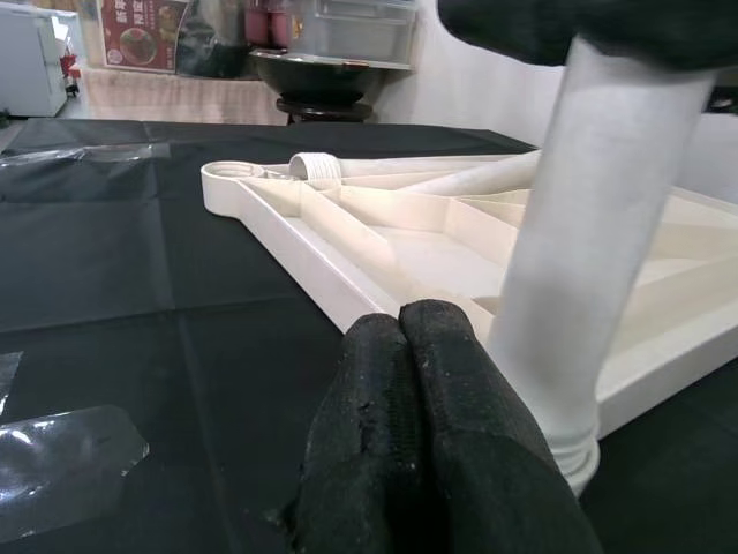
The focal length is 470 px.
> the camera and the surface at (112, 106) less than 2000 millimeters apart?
Yes.
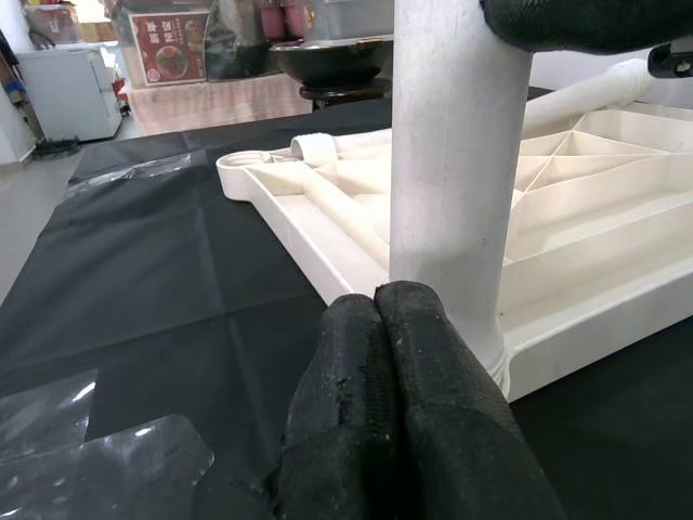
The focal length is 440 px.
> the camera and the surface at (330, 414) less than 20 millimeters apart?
No.
